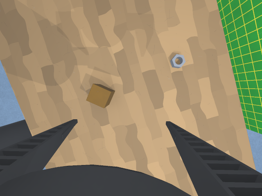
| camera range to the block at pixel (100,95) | 8.4 inches. |
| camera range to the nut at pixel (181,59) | 9.7 inches. |
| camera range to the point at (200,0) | 9.5 inches. |
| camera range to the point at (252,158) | 10.8 inches. |
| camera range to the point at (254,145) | 42.6 inches. |
